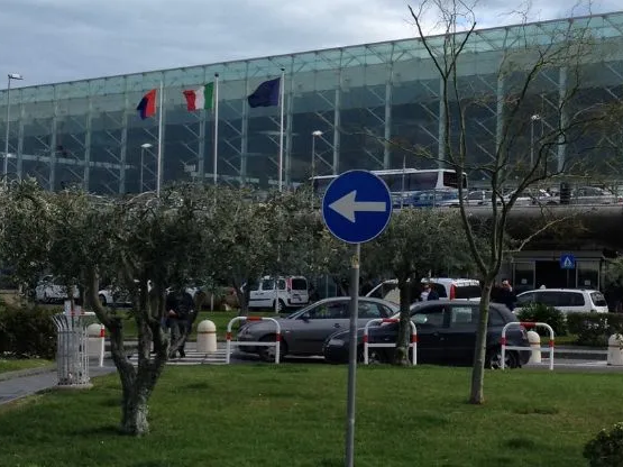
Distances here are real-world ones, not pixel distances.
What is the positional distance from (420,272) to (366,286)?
603 inches

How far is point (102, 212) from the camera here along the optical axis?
10510 mm

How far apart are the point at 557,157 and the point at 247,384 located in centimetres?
861

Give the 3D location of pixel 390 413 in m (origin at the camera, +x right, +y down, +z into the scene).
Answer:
(0.82, 1.89, 12.12)

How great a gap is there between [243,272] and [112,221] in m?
1.23

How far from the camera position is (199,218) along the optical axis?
409 inches

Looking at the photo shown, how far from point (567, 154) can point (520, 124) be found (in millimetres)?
2204

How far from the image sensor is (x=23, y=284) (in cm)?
1106

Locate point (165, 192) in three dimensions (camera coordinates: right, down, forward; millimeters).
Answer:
(-1312, -370, 10598)

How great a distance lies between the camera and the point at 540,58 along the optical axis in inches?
532

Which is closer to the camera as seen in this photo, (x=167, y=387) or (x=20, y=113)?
(x=167, y=387)

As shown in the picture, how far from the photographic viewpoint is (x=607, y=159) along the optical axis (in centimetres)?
1559

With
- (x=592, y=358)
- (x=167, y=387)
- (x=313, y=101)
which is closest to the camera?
(x=167, y=387)

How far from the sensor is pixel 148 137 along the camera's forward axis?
59.9 meters

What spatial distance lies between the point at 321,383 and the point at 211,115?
4449cm

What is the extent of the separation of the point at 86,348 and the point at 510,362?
8.23 m

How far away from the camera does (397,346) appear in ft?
63.4

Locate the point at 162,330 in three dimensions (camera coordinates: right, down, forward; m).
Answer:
(-1.41, 0.92, 11.10)

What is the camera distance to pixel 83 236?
34.2 ft

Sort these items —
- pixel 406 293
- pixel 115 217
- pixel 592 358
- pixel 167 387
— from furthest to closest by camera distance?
1. pixel 592 358
2. pixel 406 293
3. pixel 167 387
4. pixel 115 217

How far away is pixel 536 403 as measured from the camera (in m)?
13.1

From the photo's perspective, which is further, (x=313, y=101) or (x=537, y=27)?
(x=313, y=101)

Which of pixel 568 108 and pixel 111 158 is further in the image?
pixel 111 158
